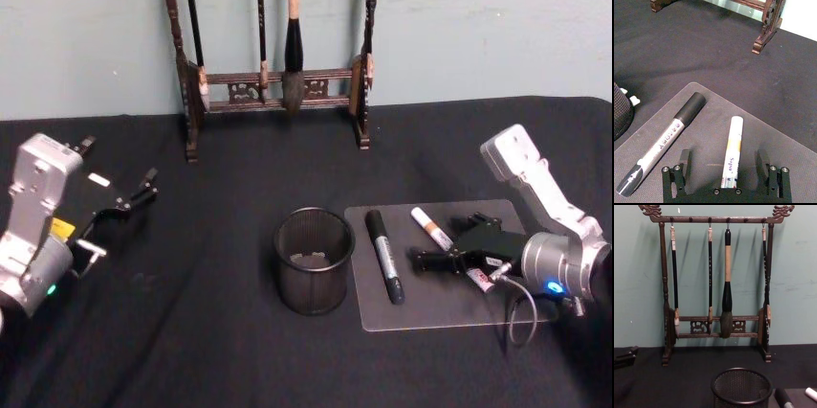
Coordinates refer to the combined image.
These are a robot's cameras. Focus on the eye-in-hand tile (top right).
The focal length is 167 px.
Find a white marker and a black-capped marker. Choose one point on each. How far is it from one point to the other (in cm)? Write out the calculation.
White marker: pixel (731, 148), depth ≈ 17.9 cm
Black-capped marker: pixel (662, 143), depth ≈ 18.1 cm
Difference in the image plane ≈ 7.5 cm
Depth difference = 18.1 - 17.9 = 0.2 cm
Total distance = √(difference in the image plane² + depth difference²) = √(7.5² + 0.2²) = 7.5 cm
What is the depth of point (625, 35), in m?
0.320
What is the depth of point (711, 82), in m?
0.253
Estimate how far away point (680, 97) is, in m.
0.236
